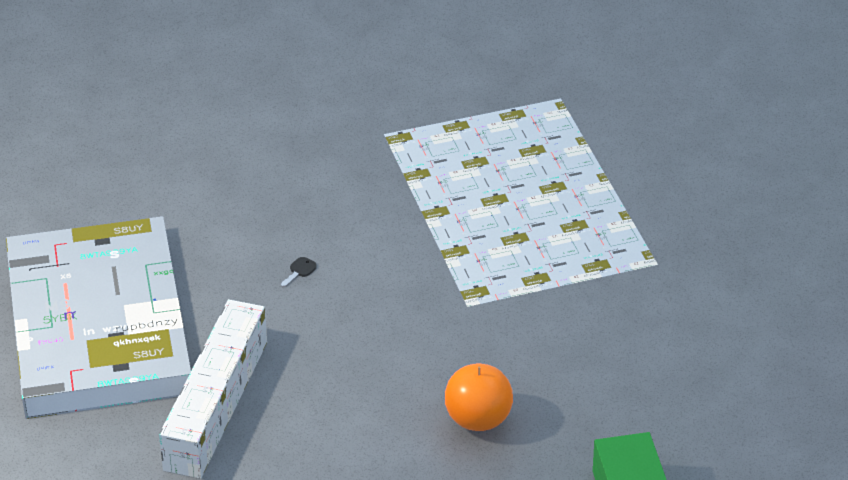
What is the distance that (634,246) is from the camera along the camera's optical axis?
2.500 meters

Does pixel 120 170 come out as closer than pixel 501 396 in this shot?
No

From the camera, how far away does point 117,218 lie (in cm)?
254.0

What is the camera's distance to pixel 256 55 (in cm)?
275.7

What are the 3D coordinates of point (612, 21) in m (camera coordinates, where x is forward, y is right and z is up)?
(2.803, 0.223, 0.259)

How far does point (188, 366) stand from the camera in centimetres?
232.7

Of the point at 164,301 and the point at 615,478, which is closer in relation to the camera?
the point at 615,478

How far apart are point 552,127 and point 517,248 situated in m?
0.209

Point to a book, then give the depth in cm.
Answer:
[96, 317], 238.1 cm

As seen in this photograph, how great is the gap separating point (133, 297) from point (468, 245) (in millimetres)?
360

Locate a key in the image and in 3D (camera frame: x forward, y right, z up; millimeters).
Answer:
(300, 269), at (2472, -129, -31)

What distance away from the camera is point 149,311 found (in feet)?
7.831

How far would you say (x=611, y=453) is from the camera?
2214 millimetres

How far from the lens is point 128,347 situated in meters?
2.348

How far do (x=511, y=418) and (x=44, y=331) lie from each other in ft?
1.558

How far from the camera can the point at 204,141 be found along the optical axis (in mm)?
2638

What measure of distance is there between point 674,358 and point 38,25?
90.8 cm

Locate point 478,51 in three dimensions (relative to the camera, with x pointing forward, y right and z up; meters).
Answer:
(2.760, 0.064, 0.220)
